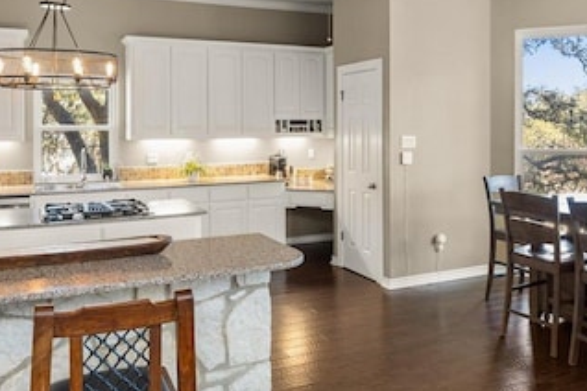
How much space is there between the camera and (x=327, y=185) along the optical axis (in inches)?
253

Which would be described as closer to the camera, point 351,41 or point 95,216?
point 95,216

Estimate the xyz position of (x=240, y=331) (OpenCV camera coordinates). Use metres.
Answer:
(-0.18, 0.46, 2.02)

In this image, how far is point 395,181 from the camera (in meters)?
5.15

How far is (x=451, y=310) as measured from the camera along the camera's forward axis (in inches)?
180

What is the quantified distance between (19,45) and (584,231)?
4942 mm

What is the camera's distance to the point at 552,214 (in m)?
3.63

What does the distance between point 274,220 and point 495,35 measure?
284 cm

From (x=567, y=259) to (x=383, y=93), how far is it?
6.82 ft

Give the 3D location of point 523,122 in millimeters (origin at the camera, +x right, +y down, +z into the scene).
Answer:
(2139, -693, 5392)

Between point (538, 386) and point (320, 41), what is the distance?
474 cm

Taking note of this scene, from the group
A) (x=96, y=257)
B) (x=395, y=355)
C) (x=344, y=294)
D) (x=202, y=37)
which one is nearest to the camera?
(x=96, y=257)

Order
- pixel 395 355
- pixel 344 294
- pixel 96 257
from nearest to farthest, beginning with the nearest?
pixel 96 257 → pixel 395 355 → pixel 344 294

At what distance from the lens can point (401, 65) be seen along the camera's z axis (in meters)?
5.03

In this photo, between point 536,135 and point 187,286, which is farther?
point 536,135

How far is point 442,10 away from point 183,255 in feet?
13.3

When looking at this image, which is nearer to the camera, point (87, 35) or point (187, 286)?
point (187, 286)

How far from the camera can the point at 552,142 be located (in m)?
5.32

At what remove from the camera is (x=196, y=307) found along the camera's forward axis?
1961mm

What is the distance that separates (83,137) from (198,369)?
14.1ft

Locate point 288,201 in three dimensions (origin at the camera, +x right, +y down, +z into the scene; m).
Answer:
(-0.06, 0.06, 6.35)

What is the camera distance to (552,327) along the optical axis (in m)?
3.80

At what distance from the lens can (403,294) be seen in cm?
502
